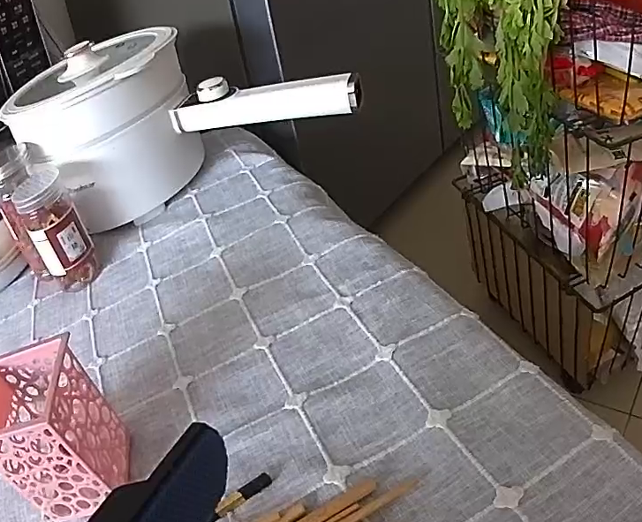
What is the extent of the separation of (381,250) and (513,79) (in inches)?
7.14

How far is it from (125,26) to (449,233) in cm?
69.8

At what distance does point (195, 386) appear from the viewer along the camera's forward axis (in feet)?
1.31

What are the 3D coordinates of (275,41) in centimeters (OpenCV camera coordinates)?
(-7.0, -28.3, 67.3)

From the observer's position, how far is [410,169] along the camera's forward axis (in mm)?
1016

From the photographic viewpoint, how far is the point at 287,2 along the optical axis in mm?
663

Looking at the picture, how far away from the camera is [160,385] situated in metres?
0.41

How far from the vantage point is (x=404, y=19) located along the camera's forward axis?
870 mm

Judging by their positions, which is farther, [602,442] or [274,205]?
[274,205]

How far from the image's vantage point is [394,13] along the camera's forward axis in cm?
84.3

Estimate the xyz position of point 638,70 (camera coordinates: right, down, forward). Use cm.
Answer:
(26.6, -17.1, 39.3)

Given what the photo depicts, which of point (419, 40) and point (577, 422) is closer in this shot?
point (577, 422)

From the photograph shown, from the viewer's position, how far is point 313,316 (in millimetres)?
425

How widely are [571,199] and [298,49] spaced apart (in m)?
0.43

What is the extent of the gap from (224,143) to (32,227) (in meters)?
0.29

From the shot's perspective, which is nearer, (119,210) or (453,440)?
(453,440)

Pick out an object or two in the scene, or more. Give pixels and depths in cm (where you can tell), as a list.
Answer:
- holder [44,427]: 27.1 cm
- wire rack [622,188]

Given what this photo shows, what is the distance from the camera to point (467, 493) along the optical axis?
0.27 metres
